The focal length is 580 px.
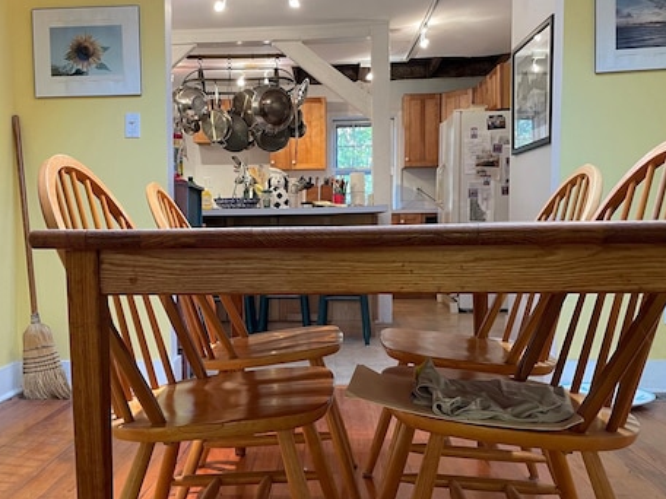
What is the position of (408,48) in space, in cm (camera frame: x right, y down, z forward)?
(67, -182, 541)

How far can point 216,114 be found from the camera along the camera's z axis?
5.06m

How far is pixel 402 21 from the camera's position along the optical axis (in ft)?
14.8

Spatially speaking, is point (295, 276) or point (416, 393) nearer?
point (295, 276)

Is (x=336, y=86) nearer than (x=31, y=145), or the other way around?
(x=31, y=145)

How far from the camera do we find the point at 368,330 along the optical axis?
3.86 meters

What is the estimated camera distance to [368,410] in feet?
8.10

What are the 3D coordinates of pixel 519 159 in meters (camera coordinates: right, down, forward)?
(1.06, -0.51, 3.46)

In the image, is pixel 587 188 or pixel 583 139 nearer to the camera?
pixel 587 188

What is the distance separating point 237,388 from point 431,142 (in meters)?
5.44

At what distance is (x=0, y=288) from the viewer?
8.37 feet

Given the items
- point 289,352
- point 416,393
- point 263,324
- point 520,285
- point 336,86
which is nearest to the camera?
point 520,285

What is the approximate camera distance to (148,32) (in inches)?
107

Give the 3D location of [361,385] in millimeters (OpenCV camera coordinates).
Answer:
(55, 270, 1144)

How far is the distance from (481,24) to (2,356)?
4.13 meters

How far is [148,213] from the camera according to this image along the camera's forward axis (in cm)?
274

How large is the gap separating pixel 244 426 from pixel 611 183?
7.61 feet

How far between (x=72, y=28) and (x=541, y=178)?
95.6 inches

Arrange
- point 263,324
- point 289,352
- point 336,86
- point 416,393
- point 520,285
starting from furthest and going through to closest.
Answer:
point 336,86, point 263,324, point 289,352, point 416,393, point 520,285

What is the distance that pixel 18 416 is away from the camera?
89.0 inches

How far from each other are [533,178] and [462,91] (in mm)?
3102

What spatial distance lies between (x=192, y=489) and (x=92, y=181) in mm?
951

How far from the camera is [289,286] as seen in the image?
0.85 m
